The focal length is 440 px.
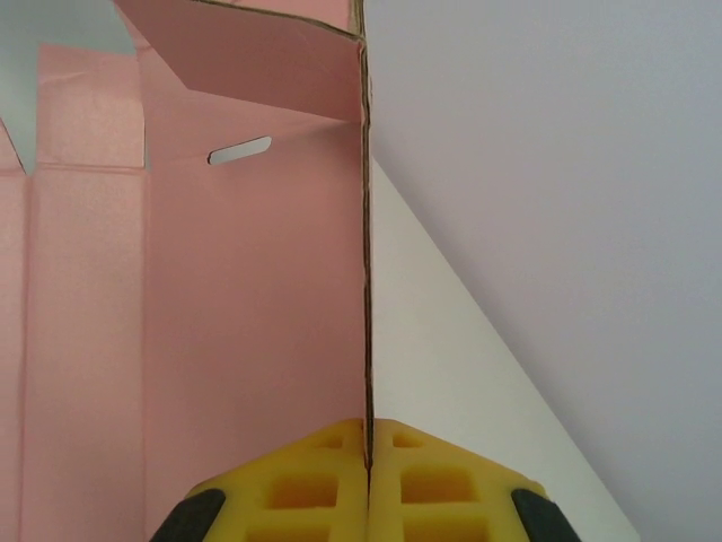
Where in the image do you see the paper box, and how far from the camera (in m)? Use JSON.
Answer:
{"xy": [226, 316], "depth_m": 0.130}

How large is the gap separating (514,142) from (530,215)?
0.262 feet

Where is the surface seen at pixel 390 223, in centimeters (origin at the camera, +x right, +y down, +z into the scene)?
(2.9, -5.0, 46.4)

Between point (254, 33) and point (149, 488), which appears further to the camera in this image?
point (149, 488)

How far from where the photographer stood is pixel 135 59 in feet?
0.434

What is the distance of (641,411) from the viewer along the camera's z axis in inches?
19.97

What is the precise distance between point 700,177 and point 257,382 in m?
0.441

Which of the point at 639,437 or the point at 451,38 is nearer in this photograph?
the point at 451,38

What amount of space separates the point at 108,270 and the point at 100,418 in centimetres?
4.2

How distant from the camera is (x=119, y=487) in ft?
0.401

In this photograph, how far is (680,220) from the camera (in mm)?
412

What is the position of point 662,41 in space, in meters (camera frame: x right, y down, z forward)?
(0.253, -0.193, 0.368)

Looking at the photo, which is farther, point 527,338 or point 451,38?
point 527,338

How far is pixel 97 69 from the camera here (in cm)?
13.1

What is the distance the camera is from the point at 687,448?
1.634 feet

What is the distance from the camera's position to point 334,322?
0.417ft

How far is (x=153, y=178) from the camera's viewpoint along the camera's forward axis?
135mm

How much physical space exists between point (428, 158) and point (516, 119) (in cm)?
10.5
